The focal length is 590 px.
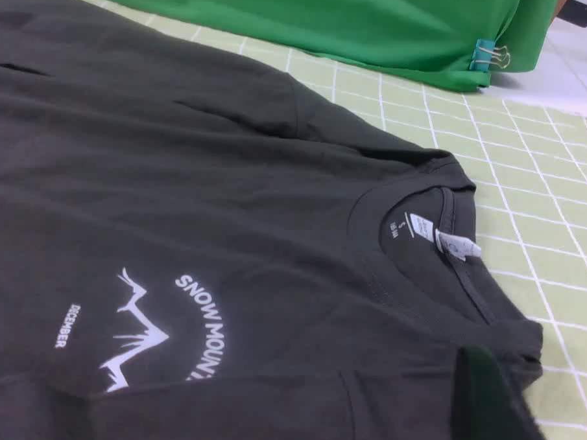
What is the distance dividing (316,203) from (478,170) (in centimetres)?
17.2

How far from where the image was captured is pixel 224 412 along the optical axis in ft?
0.84

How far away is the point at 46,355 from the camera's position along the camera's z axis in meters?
0.27

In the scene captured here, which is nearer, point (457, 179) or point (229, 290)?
point (229, 290)

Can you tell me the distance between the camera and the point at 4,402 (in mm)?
242

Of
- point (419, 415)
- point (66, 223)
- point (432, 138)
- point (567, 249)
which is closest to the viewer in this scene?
point (419, 415)

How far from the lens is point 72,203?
35.2cm

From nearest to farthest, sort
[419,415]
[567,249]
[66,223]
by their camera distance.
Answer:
1. [419,415]
2. [66,223]
3. [567,249]

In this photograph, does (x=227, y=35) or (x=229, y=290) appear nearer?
(x=229, y=290)

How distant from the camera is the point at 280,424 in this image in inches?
10.14

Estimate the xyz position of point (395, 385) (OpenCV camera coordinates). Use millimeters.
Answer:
(50, 81, 284)

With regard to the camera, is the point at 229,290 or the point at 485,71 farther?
the point at 485,71

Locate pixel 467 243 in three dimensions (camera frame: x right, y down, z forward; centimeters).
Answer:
(11.2, 1.5, 37.1)

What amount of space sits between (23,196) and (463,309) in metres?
0.26

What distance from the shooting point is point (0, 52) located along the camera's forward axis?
18.54 inches

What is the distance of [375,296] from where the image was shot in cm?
33.0

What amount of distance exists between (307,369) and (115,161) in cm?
19.5

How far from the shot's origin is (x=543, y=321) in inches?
13.68

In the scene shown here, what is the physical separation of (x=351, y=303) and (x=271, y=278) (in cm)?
4.7

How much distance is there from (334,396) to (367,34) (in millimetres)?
437

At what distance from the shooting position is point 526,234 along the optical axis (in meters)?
0.42

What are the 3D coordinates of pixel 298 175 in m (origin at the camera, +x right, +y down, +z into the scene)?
(0.003, -0.032, 0.423)

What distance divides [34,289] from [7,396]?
2.51 inches
